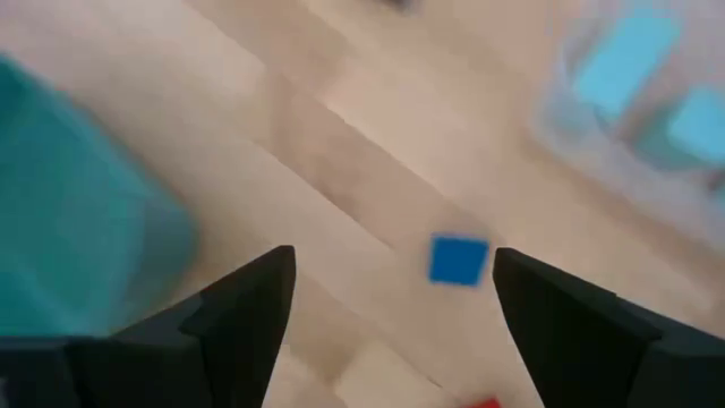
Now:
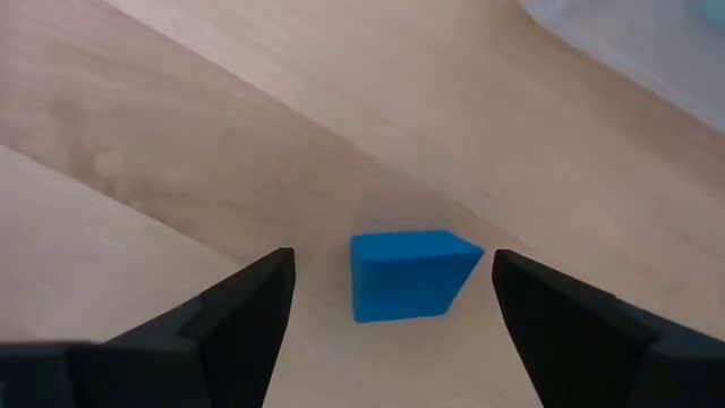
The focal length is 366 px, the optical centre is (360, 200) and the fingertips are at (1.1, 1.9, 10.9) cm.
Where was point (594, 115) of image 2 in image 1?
[565, 191]
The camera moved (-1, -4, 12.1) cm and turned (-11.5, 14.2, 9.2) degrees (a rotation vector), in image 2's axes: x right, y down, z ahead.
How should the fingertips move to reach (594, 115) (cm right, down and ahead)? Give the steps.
Match in image 1: (565, 191)
Lens distortion: small
Without the rotation = (565, 191) rotated by (11.5, -14.2, -9.2) degrees = (454, 97)
Parallax in x = 454 - 594 = -140 px
Pixels from centre = 454 - 360 = 94 px
Depth = (focal length * move right - pixels from centre * move ahead) / parallax = (366 * (-1) - 94 * 12.1) / (-140) = (-366 - 1137.4) / (-140) = -1503.4 / (-140) = 10.7 cm
Right of the camera = (x - centre x) * depth / focal length = (594 - 360) * 10.7 / 366 = 6.8 cm
Down from the camera = (y - centre y) * depth / focal length = (115 - 200) * 10.7 / 366 = -2.5 cm
Offset = (right, down, depth) - fingertips = (6.8, -2.5, 10.7) - (1.1, 1.9, 10.9) = (5.7, -4.4, -0.2) cm
Is that point where the fingertips would close? no
